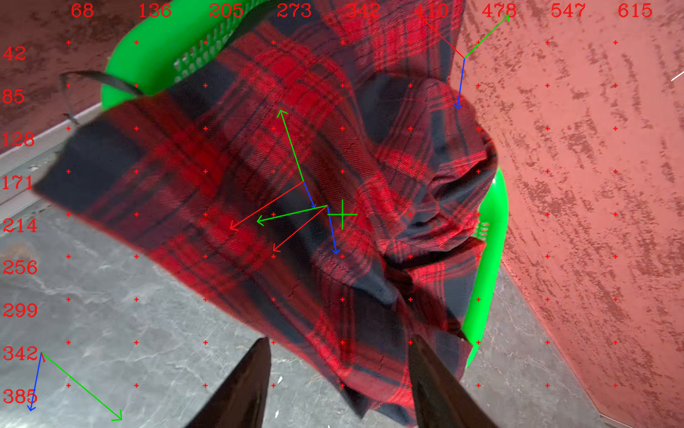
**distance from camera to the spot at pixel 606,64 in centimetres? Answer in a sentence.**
The spot at pixel 606,64 appears at a camera distance of 24.1 centimeters.

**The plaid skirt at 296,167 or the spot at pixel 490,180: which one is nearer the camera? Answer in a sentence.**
Of the plaid skirt at 296,167 and the spot at pixel 490,180, the camera is closer to the plaid skirt at 296,167.

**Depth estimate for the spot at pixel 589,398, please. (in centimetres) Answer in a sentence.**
The spot at pixel 589,398 sits 60.4 centimeters from the camera.

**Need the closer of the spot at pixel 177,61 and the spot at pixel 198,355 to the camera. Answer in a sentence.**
Of the spot at pixel 177,61 and the spot at pixel 198,355, nearest the camera position is the spot at pixel 177,61.

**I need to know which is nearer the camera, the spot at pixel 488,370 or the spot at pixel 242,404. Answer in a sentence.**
Comparing the spot at pixel 488,370 and the spot at pixel 242,404, the smaller distance from the camera belongs to the spot at pixel 242,404.

